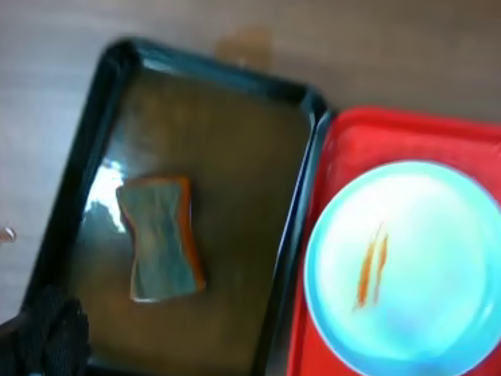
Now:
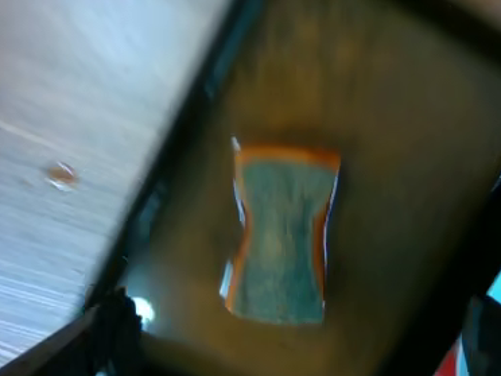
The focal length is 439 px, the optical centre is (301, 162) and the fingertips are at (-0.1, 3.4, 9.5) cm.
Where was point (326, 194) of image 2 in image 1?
[178, 196]
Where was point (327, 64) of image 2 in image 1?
[171, 122]
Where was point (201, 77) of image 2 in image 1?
[80, 145]
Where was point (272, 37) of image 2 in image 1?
[131, 114]
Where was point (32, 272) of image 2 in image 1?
out of view
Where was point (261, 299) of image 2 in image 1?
[150, 281]
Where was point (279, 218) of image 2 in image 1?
[148, 220]
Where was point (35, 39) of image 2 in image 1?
out of view
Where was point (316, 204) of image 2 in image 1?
[173, 204]
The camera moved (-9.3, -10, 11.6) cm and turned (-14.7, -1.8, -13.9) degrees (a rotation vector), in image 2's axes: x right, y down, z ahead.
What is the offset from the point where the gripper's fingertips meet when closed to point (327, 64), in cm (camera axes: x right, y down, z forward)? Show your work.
Same point in image 1: (171, 122)
Lens distortion: small
With the camera's turn undone = (171, 122) rotated by (14.7, 1.8, 13.9) degrees = (206, -26)
Shift in x = 206 − 327 = -121 px
Pixels from centre = 206 − 301 = -95 px
Depth = (focal length × move right − pixels from centre × move ahead) ÷ shift = (439 × (-9.3) − (-95) × 11.6) ÷ (-121) = (-4082.7 − (-1102)) ÷ (-121) = -2980.7 ÷ (-121) = 24.6 cm
Right of the camera = (x − centre x) × depth ÷ focal length = (327 − 301) × 24.6 ÷ 439 = 1.5 cm
Down from the camera = (y − centre y) × depth ÷ focal length = (64 − 162) × 24.6 ÷ 439 = -5.5 cm
Offset = (right, down, depth) − fingertips = (1.5, -5.5, 24.6) − (-0.1, 3.4, 9.5) = (1.6, -8.9, 15.1) cm
If I closed now, would that point be between the fingertips? no
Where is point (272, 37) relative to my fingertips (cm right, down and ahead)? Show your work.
Same point in image 1: (131, 114)
Lens distortion: small
With the camera's turn undone = (131, 114) rotated by (14.7, 1.8, 13.9) degrees = (166, -45)
Shift in x = 166 − 272 = -106 px
Pixels from centre = 166 − 301 = -135 px
Depth = (focal length × move right − pixels from centre × move ahead) ÷ shift = (439 × (-9.3) − (-135) × 11.6) ÷ (-106) = (-4082.7 − (-1566)) ÷ (-106) = -2516.7 ÷ (-106) = 23.7 cm
Right of the camera = (x − centre x) × depth ÷ focal length = (272 − 301) × 23.7 ÷ 439 = -1.6 cm
Down from the camera = (y − centre y) × depth ÷ focal length = (37 − 162) × 23.7 ÷ 439 = -6.7 cm
Offset = (right, down, depth) − fingertips = (-1.6, -6.7, 23.7) − (-0.1, 3.4, 9.5) = (-1.5, -10.1, 14.2) cm
If I closed now, would that point be between the fingertips? no
